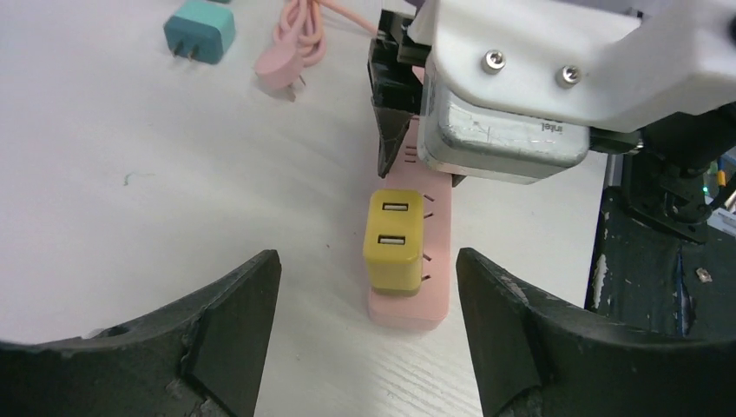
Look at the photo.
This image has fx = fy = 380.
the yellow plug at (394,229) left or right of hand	right
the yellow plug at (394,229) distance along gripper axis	2.2 centimeters
